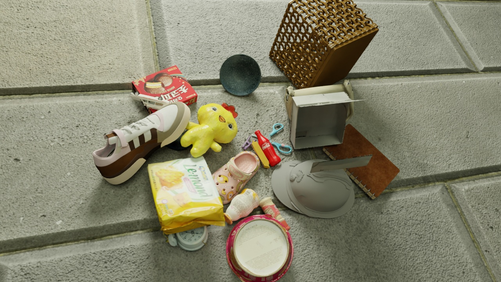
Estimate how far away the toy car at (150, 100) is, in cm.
104.6
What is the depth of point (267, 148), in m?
1.077
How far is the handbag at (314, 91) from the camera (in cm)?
116.0
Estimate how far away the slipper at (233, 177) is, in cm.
101.4
